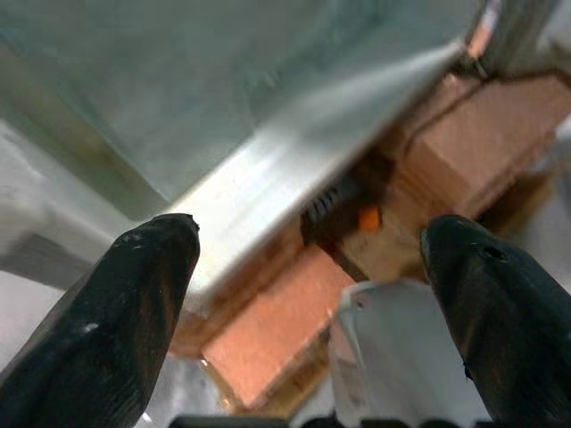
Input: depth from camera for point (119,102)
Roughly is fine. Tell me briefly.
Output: Looks like 23 cm.
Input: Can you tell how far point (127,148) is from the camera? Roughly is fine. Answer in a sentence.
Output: That's 25 cm.
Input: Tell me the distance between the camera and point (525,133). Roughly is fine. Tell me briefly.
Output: Close to 41 cm.
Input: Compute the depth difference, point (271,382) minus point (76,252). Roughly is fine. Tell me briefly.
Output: Just about 28 cm.
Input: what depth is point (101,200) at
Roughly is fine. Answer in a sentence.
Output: It's about 24 cm away.
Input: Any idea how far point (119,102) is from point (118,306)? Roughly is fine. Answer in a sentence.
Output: It's about 20 cm.
